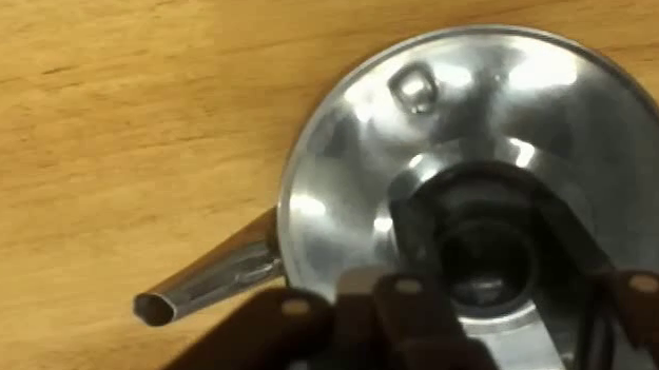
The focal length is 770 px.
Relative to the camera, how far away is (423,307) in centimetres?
12.1

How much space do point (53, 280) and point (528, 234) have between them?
22.5 centimetres

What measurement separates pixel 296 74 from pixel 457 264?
0.144m

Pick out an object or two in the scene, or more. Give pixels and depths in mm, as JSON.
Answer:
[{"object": "lid", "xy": [606, 149], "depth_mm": 164}, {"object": "spout", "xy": [216, 277], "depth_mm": 253}]

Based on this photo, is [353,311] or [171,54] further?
[171,54]

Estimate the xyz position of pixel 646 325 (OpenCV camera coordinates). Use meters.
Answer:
(0.048, 0.021, 0.116)

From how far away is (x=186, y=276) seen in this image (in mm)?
251

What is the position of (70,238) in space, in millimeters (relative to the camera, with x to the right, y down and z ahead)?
(-103, 21, 311)

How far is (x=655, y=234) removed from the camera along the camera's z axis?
170 millimetres

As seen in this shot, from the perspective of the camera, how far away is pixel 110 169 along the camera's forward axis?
0.299 metres

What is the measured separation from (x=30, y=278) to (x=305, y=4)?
158mm

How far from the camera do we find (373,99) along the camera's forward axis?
0.165 metres

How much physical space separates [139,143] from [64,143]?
2.8 centimetres

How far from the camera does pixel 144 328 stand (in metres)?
0.327

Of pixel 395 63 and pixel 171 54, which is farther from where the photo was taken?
pixel 171 54

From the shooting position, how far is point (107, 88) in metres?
0.287

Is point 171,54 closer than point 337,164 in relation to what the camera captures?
No

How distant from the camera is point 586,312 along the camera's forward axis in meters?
0.139
